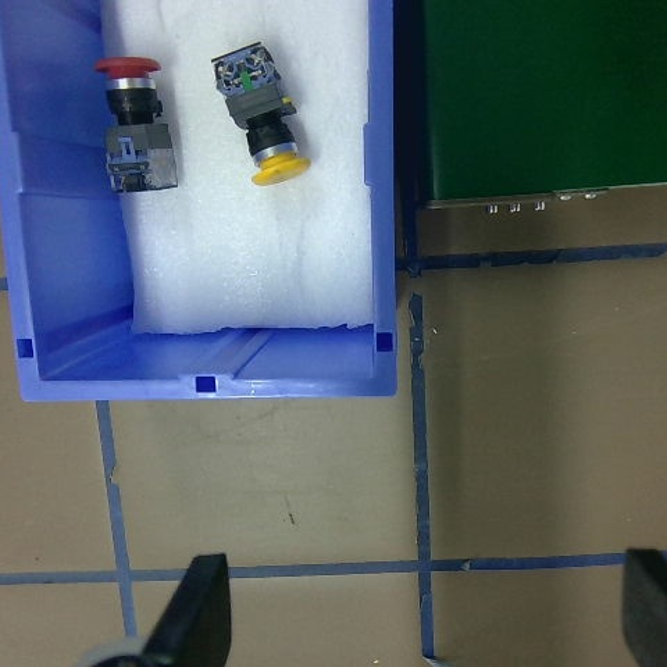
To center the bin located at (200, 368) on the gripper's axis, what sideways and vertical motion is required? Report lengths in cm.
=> left 10.3 and up 2.0
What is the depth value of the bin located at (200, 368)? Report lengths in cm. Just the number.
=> 33.9
